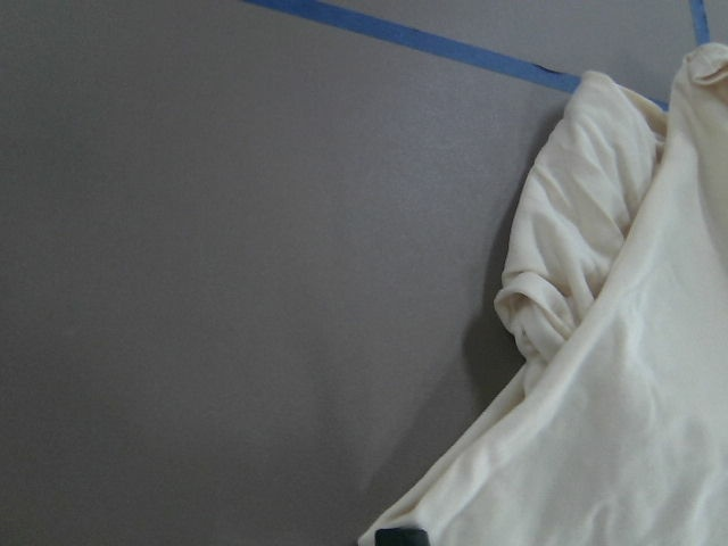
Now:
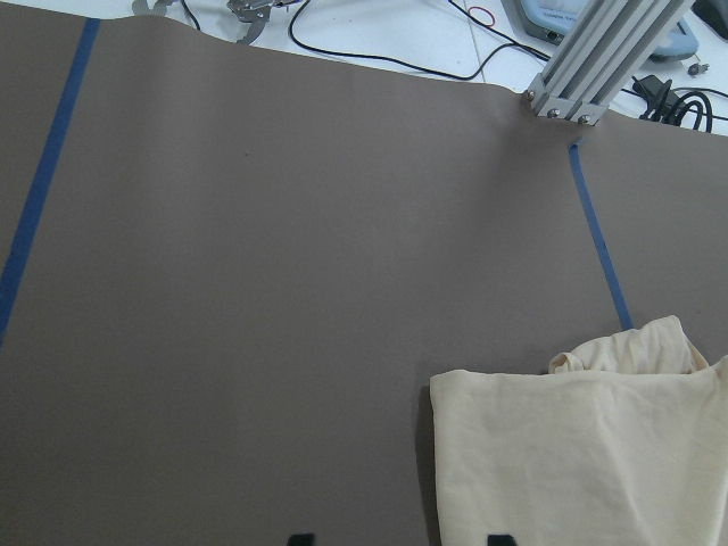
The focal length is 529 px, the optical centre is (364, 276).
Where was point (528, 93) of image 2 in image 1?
out of view
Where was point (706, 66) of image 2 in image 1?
out of view
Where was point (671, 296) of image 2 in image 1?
out of view
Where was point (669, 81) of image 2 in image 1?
out of view
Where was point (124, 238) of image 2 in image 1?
out of view
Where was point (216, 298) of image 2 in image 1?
out of view
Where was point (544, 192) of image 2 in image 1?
out of view
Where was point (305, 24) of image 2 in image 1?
out of view
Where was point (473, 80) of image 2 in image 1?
out of view
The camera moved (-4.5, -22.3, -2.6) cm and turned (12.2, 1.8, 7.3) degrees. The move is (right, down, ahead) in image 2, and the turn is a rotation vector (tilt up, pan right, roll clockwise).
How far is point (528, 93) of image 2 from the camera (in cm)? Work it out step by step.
In image 1: out of view, so can't triangulate
Depth by eye ~ 47.5 cm
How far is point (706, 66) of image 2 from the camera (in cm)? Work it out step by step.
In image 1: out of view, so can't triangulate
Depth by eye ~ 81.5 cm
